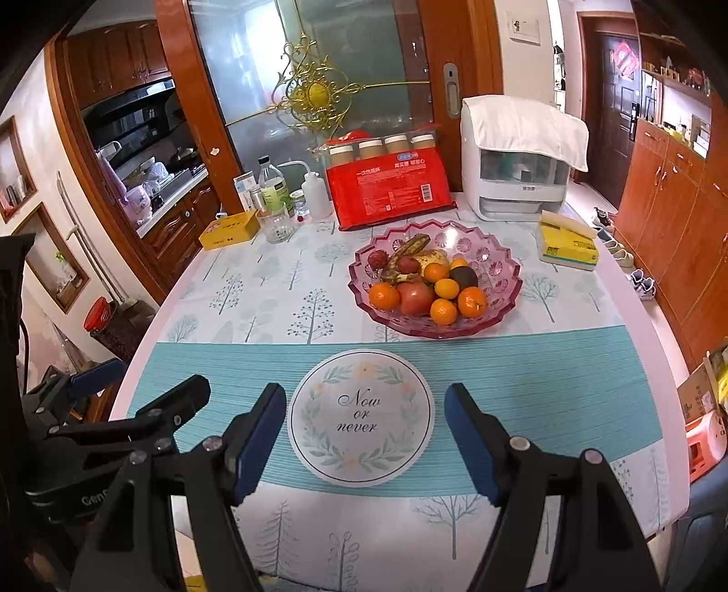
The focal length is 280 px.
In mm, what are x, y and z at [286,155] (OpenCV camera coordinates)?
(-236, -477, 719)

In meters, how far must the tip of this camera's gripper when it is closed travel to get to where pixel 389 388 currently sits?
0.261

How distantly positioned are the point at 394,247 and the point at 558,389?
1.230ft

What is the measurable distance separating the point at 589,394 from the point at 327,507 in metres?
0.398

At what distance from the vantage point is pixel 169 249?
1.330 metres

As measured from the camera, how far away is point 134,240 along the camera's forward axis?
0.994 m

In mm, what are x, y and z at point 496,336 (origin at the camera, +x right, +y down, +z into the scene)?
(205, 36, 400)

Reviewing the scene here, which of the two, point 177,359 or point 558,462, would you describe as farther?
point 177,359

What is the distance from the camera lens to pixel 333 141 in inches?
22.35

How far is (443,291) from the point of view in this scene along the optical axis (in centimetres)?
39.5

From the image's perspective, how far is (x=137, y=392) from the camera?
0.432m

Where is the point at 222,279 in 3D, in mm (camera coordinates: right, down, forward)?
(-353, -84, 623)

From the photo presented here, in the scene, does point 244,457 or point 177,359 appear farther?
point 177,359

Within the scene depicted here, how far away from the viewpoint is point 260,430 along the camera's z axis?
8.8 cm

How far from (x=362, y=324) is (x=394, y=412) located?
161 millimetres

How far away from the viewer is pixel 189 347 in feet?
1.610

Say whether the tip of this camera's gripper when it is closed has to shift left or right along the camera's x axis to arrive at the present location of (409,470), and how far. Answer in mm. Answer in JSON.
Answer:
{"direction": "right", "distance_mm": 53}

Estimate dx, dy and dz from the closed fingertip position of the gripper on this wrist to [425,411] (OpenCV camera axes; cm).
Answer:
(7.9, 9.3, 21.7)

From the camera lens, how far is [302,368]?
0.422 metres

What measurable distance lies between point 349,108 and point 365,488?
82.3 cm

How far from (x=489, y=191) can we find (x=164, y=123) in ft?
8.438

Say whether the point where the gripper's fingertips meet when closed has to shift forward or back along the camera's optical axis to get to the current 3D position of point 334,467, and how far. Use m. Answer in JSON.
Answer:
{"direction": "forward", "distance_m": 0.185}

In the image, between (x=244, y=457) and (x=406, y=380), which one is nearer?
(x=244, y=457)

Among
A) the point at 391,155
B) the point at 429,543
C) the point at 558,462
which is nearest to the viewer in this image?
the point at 558,462

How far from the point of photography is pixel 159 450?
0.072 m

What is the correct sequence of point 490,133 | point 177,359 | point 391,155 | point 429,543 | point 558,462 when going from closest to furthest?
1. point 558,462
2. point 429,543
3. point 490,133
4. point 177,359
5. point 391,155

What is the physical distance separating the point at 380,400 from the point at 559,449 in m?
0.264
